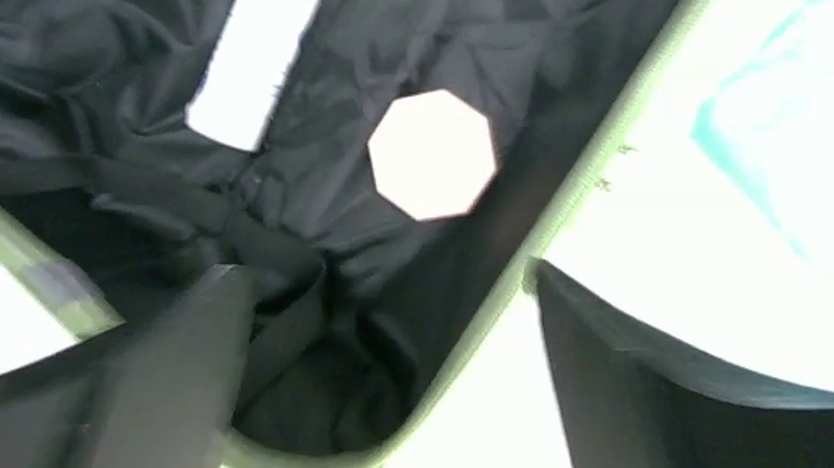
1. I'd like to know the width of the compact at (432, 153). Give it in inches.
2.6 inches
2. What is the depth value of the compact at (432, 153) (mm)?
312 millimetres
